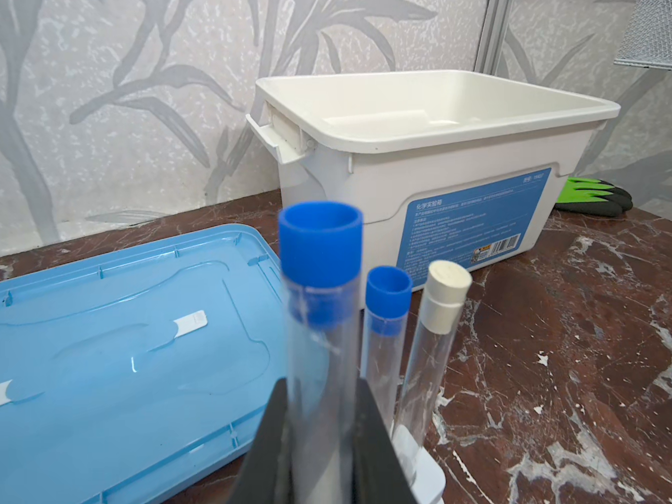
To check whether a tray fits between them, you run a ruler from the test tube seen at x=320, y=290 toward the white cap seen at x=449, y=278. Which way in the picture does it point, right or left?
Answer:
right
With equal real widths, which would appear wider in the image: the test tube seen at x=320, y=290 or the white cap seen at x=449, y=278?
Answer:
the test tube
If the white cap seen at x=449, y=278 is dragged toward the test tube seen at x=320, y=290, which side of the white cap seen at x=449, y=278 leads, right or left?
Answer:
left
